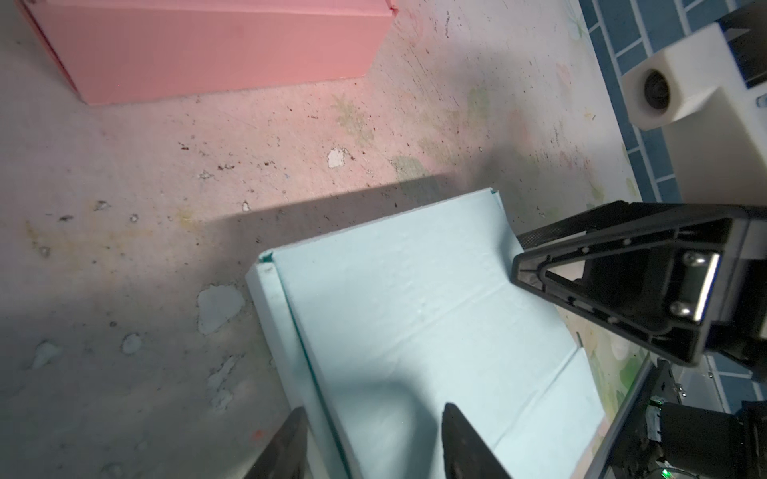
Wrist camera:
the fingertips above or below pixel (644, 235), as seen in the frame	below
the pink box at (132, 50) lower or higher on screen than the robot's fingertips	higher
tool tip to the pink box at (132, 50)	0.152 m
